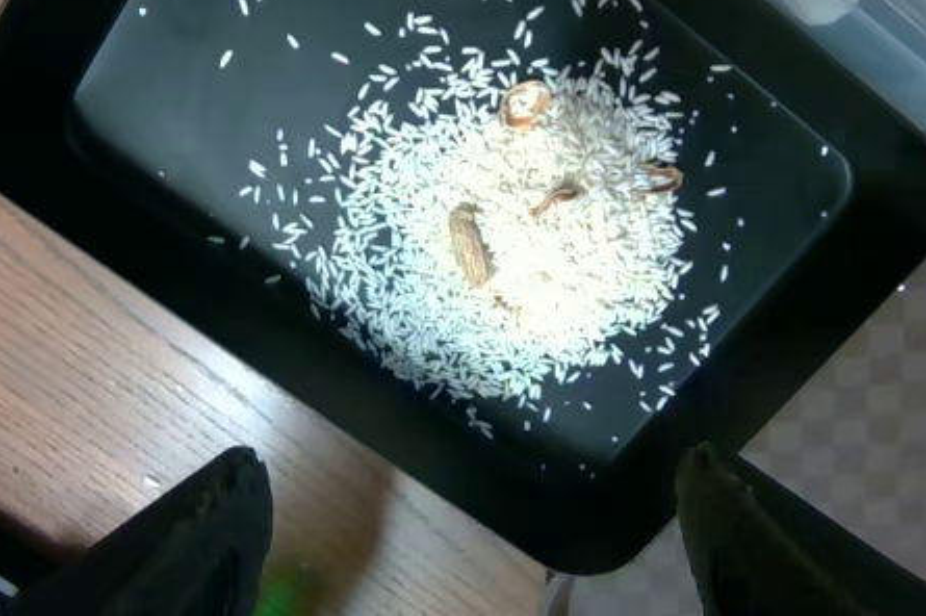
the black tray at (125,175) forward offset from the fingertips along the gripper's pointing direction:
16.5 cm.
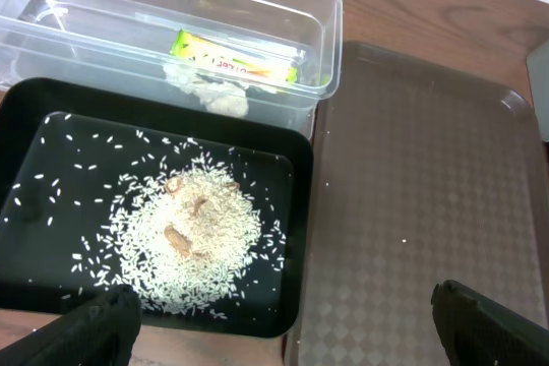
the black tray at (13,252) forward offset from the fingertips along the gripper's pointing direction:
14.5 cm.
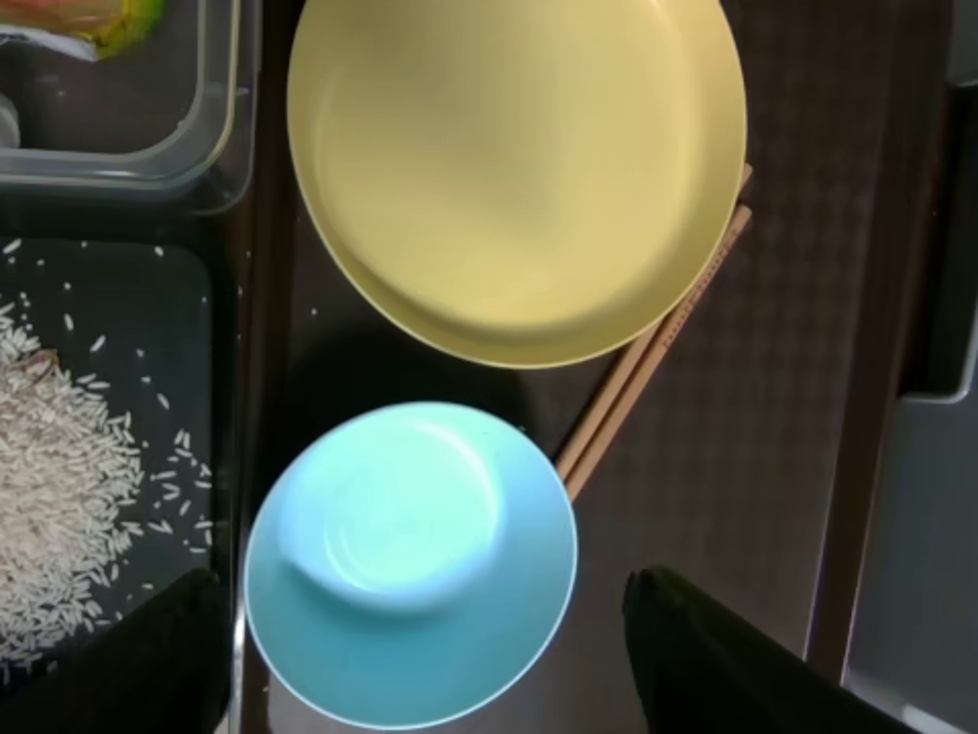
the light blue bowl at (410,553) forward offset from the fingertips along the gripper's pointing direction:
14.3 cm.
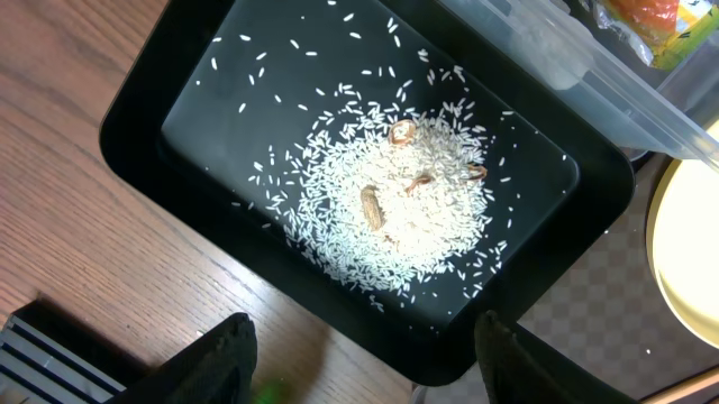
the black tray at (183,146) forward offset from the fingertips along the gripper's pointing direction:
17.1 cm.
